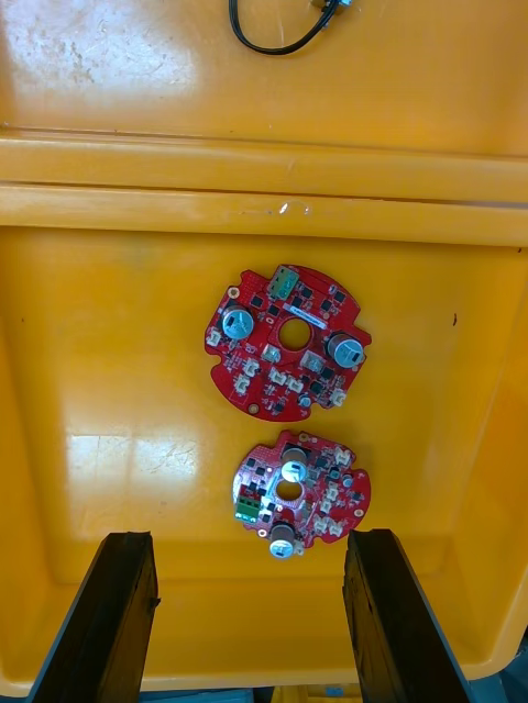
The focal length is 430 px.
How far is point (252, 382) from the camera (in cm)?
24.8
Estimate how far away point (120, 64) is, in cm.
19.8
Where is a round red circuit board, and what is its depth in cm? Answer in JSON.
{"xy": [257, 371], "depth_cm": 24.6}
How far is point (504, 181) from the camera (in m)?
0.164
